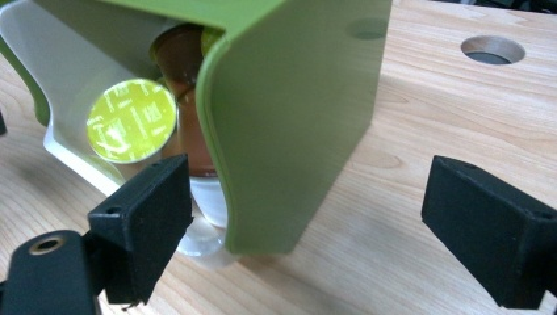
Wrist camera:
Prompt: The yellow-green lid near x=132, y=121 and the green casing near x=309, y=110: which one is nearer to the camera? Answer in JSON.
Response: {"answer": "green casing"}

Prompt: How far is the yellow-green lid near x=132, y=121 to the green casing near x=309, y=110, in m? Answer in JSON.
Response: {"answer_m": 0.111}

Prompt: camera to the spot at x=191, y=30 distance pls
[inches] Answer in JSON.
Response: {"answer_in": 5.5}

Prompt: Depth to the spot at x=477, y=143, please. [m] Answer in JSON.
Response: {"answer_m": 0.193}

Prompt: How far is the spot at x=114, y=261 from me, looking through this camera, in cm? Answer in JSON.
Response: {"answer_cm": 6.1}

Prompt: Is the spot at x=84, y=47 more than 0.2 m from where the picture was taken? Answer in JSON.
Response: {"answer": false}

